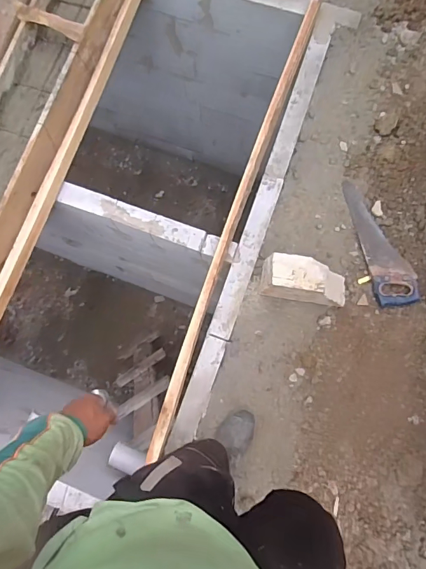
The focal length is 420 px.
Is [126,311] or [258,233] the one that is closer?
[258,233]

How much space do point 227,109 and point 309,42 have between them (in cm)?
75.6

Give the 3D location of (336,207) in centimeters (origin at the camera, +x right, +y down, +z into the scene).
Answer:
(41.5, -26.1, 142.9)

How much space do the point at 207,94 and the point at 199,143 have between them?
491 mm

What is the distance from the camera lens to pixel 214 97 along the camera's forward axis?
2170 millimetres

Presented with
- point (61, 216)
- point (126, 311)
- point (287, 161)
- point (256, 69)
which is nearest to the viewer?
point (287, 161)

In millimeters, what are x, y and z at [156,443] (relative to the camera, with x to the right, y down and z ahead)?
(-164, 464, 1238)

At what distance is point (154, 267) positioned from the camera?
2238mm

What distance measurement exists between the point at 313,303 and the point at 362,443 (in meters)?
0.437

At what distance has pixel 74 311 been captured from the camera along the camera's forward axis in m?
2.768

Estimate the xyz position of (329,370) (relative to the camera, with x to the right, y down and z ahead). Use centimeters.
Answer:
(36.0, 26.5, 131.5)

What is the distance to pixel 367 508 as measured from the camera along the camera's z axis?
1.196m

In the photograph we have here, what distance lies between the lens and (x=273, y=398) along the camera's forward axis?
1315 mm

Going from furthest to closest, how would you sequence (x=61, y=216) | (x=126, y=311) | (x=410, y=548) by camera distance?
(x=126, y=311)
(x=61, y=216)
(x=410, y=548)

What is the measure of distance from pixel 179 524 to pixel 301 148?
1.290 meters

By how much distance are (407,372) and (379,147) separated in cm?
75.6

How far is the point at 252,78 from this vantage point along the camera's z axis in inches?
74.29

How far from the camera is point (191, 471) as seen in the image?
2.075 ft

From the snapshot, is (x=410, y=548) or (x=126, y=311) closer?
(x=410, y=548)

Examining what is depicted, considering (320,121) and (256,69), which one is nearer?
(320,121)

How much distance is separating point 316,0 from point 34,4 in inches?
38.27

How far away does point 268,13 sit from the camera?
1.596 meters

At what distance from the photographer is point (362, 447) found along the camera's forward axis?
1.232 metres
